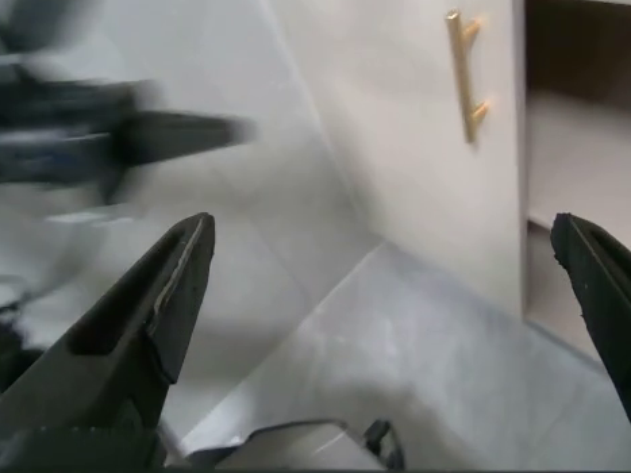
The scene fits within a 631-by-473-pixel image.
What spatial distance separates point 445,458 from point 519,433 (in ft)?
0.48

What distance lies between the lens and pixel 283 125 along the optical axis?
0.83m

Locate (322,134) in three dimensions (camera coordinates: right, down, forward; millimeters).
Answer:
(15, -204, 888)

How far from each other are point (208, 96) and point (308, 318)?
1.960 feet

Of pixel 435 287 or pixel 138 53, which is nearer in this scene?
pixel 138 53

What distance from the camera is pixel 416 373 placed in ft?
3.04

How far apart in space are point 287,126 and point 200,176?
7.26 inches

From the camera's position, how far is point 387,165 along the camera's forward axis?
783 mm

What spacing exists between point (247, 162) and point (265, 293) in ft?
1.03

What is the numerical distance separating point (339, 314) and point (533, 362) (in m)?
0.45

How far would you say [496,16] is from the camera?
1.211ft

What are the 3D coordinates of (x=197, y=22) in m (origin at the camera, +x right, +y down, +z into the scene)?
(-0.173, -0.318, 0.669)

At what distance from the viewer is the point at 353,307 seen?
1.08 m

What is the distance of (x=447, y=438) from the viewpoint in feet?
2.73

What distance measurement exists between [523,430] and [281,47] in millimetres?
811

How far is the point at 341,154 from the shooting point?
0.90m

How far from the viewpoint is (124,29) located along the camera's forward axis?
2.050 feet

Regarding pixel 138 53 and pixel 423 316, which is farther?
pixel 423 316

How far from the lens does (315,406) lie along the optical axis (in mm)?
977

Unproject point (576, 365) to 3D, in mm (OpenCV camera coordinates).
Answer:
(506, 251, 816)

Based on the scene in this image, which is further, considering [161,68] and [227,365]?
[227,365]
